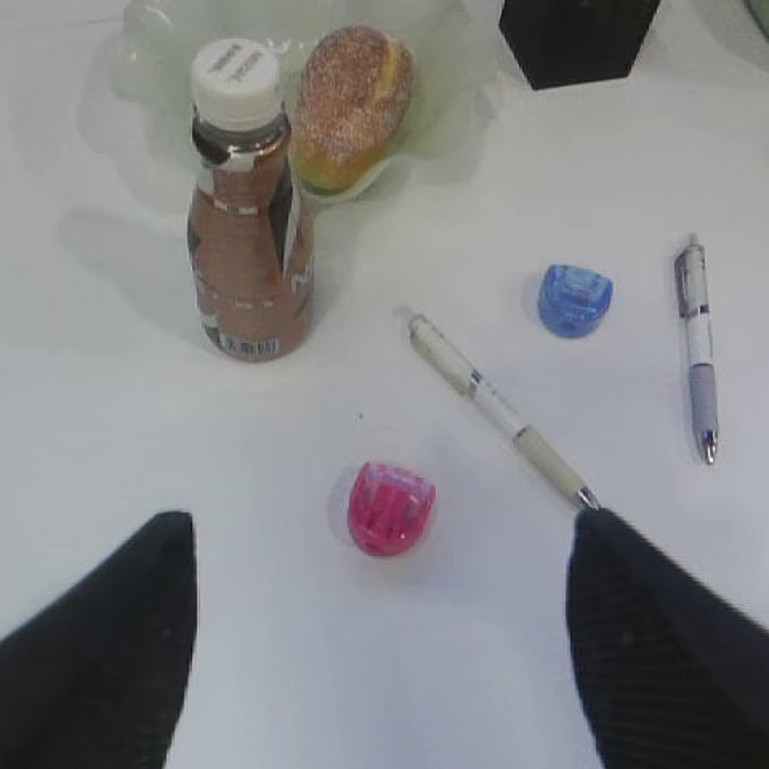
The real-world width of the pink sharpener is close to 3.9 cm.
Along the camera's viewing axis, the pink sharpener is 35.4 cm out.
